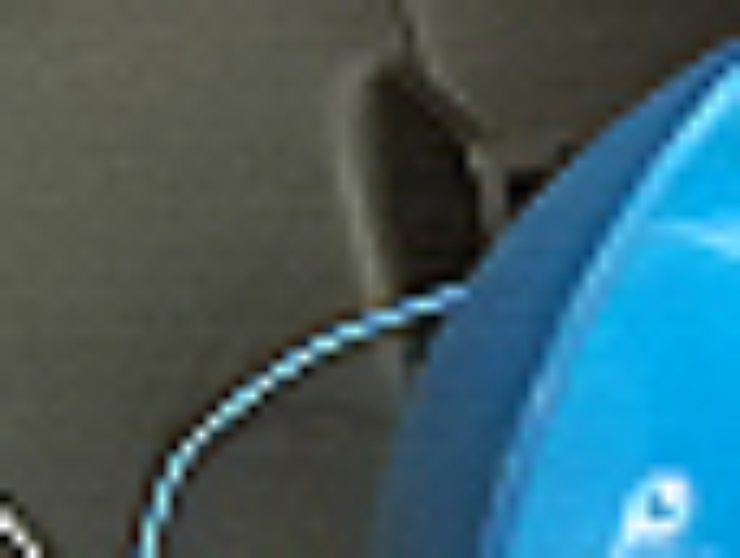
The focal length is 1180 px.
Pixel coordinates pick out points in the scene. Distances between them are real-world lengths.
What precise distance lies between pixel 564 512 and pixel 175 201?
0.259 metres

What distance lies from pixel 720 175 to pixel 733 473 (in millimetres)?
48

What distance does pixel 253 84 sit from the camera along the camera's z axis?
17.19 inches

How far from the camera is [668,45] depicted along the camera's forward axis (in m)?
0.523

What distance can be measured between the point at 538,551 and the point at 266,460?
0.237m

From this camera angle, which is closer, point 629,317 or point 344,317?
point 629,317

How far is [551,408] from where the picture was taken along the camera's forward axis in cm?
12.3

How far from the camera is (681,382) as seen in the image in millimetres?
190

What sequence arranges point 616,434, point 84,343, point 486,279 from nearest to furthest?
point 486,279 → point 616,434 → point 84,343

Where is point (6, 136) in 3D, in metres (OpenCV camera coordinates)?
(-0.129, -0.050, 0.403)

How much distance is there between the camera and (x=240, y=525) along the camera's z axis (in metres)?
0.407

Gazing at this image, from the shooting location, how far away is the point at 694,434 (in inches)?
7.60

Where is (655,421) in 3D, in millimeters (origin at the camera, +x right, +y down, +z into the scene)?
(41, 21, 189)

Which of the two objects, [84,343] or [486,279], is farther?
[84,343]

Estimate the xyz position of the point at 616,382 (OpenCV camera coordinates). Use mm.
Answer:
(35, 15, 185)

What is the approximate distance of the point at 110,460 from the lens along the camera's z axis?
0.395 m

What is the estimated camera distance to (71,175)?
409 mm

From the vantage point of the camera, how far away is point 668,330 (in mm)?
187

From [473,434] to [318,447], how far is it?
28.8 cm

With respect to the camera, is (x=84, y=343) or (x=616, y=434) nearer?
(x=616, y=434)

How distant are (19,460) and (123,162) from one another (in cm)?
11.0

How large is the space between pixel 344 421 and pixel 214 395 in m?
0.046

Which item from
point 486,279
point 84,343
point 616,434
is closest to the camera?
point 486,279
